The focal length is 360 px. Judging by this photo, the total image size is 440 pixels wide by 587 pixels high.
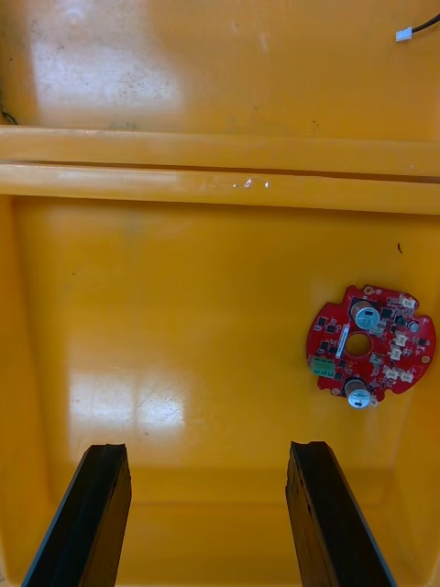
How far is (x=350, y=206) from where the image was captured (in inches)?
7.13

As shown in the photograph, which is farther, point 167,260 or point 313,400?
point 313,400

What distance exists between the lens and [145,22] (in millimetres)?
207

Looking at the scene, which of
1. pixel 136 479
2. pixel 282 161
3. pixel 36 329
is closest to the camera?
pixel 282 161

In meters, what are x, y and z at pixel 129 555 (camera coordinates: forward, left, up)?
(0.285, 0.065, -0.217)

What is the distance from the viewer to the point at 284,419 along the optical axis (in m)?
0.30

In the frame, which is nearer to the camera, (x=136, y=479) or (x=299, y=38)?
(x=299, y=38)

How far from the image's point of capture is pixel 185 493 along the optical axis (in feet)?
1.05

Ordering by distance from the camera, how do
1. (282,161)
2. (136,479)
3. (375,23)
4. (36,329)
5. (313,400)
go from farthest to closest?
(136,479), (313,400), (36,329), (375,23), (282,161)

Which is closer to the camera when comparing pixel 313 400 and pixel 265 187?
pixel 265 187

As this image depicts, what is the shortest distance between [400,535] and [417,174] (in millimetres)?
298

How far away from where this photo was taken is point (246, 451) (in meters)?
0.31

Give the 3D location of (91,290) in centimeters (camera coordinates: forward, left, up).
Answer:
(25.8, 8.6, -0.4)

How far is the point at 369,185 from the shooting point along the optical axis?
0.581 ft

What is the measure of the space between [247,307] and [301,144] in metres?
0.13

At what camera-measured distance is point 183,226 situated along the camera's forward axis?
24.5 centimetres

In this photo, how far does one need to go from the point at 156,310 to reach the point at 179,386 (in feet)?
0.22

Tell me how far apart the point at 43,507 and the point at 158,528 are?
99 mm

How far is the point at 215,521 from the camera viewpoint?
0.31 m

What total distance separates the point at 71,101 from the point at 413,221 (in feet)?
0.78

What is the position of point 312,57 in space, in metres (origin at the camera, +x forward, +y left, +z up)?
(0.215, -0.061, 0.137)

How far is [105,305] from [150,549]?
0.20 meters

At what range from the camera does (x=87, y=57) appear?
212 millimetres
